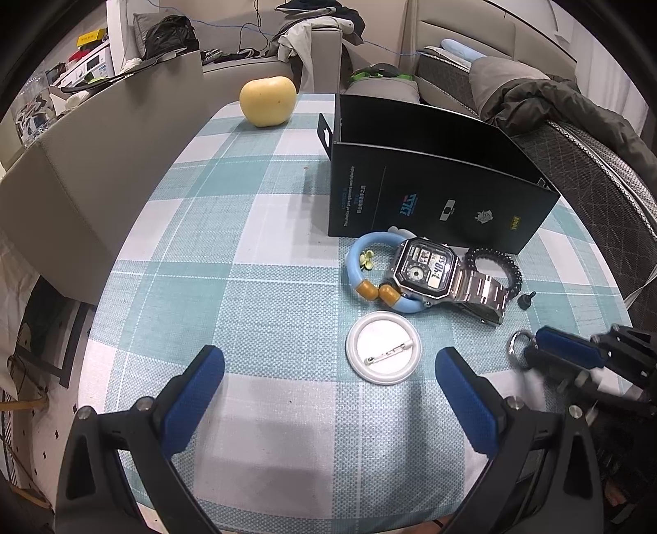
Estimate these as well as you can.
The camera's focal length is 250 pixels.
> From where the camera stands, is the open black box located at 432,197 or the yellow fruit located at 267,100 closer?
the open black box
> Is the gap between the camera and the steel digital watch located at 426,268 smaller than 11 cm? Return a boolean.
false
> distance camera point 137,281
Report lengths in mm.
approx. 150 mm
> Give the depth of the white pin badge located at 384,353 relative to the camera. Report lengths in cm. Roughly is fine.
approx. 13 cm
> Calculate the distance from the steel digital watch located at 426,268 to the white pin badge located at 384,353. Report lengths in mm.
approx. 55 mm
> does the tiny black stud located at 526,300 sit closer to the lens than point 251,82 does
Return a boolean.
true
